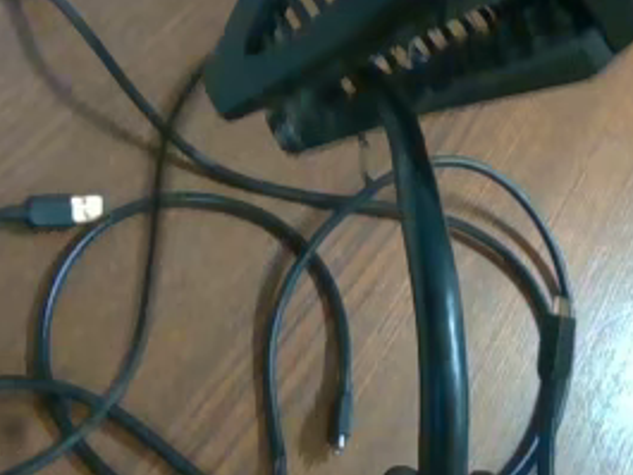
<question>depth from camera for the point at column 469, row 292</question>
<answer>The depth is 410 millimeters.</answer>
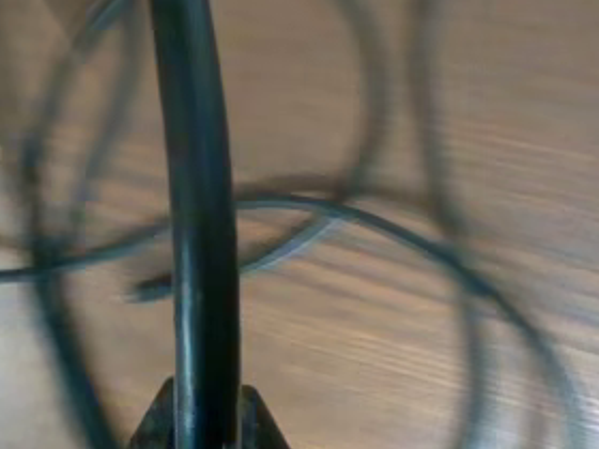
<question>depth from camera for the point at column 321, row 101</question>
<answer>The depth is 279 millimeters.</answer>
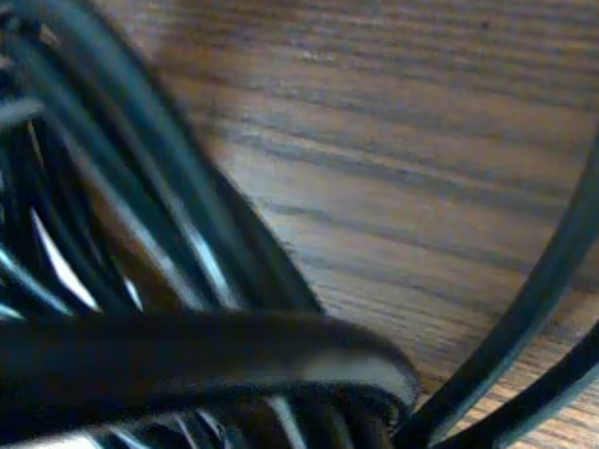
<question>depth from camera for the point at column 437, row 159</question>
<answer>The depth is 101 millimeters.</answer>
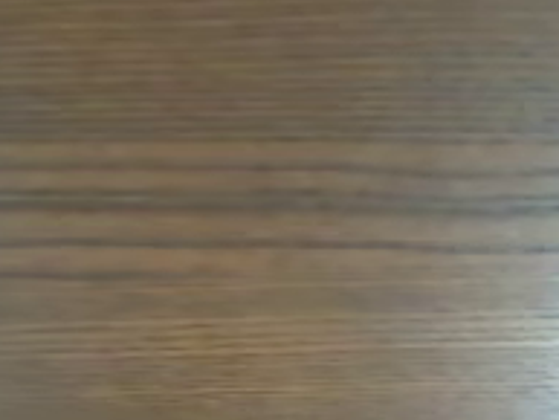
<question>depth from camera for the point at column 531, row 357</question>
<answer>The depth is 242 millimeters.</answer>
